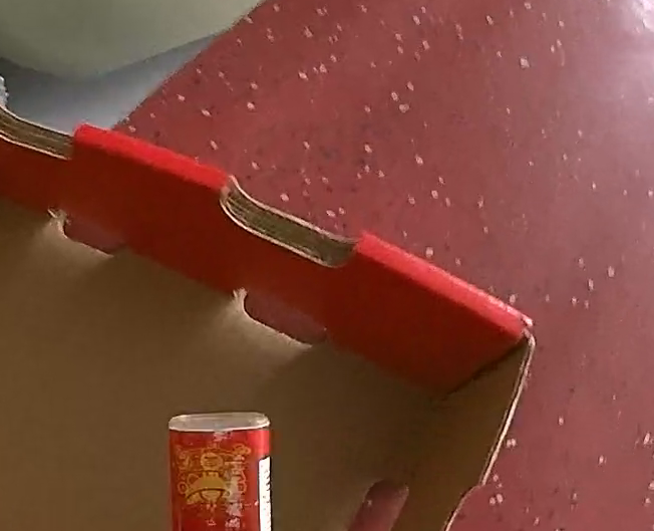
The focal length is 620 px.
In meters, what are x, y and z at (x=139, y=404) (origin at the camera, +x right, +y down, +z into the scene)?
(-0.072, 0.052, 0.228)

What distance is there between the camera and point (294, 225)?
18.0 centimetres

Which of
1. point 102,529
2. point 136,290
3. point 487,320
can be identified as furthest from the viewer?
point 136,290

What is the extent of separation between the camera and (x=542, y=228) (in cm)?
27.0

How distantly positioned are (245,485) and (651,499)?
8.22 inches

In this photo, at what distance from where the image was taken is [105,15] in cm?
70.3

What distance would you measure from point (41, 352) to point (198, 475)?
0.532 ft

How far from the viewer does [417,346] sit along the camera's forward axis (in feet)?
0.662

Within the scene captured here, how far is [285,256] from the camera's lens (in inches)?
7.30

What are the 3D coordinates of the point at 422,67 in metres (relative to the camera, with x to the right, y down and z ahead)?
(0.049, -0.100, 0.298)

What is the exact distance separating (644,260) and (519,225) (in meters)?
0.065

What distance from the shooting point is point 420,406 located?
0.770 feet

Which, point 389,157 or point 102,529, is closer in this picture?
point 102,529

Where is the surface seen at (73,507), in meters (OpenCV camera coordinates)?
(-0.097, 0.091, 0.211)

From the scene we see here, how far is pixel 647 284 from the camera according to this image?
0.867 ft

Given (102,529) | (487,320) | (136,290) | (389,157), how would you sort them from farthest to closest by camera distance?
(389,157) > (136,290) > (102,529) > (487,320)

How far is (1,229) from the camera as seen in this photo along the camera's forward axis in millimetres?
253

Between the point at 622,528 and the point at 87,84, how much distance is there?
0.836m

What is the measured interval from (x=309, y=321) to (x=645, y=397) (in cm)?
15.1

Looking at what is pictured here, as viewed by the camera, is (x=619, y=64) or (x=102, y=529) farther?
(x=619, y=64)

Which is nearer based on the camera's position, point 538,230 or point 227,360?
point 227,360

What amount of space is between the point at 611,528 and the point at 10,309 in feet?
0.888

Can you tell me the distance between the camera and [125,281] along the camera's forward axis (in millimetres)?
246
